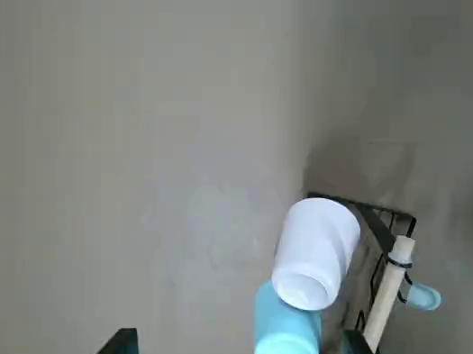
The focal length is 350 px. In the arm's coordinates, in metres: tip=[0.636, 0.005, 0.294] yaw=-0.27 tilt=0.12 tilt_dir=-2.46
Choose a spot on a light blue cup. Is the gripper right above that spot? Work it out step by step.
Light blue cup: at (288, 332)
Going straight down, the gripper lands at: (273, 210)
Offset right in the picture ≈ 0.020 m
Offset up in the picture ≈ -0.074 m
Picture right, in the arm's axes = (cos(yaw), sin(yaw)) = (cos(-0.27), sin(-0.27)) = (0.964, -0.267)
Picture up, in the arm's axes = (-sin(yaw), cos(yaw)) = (0.267, 0.964)
Move = offset right × picture right + offset up × picture up = 0.020 × (0.964, -0.267) + (-0.074) × (0.267, 0.964) = (0.000, -0.077) m
Goal = tip + move = (0.636, 0.005) + (0.000, -0.077) = (0.636, -0.072) m
Distance to move = √(0.000² + (-0.077)²) = 0.077 m
Lined up (within 0.02 m)? 0.077 ≥ 0.02, so no
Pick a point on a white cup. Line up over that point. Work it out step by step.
White cup: at (320, 233)
Going straight down, the gripper lands at: (273, 210)
Offset right in the picture ≈ 0.046 m
Offset up in the picture ≈ 0.006 m (measured in the arm's xy plane; from this camera angle, the point appears below the landing spot)
Picture right, in the arm's axes = (cos(yaw), sin(yaw)) = (cos(-0.27), sin(-0.27)) = (0.964, -0.267)
Picture up, in the arm's axes = (-sin(yaw), cos(yaw)) = (0.267, 0.964)
Move = offset right × picture right + offset up × picture up = 0.046 × (0.964, -0.267) + 0.006 × (0.267, 0.964) = (0.046, -0.006) m
Goal = tip + move = (0.636, 0.005) + (0.046, -0.006) = (0.682, -0.001) m
Distance to move = √(0.046² + (-0.006)²) = 0.046 m
Lined up already (within 0.02 m)? 0.046 ≥ 0.02, so no
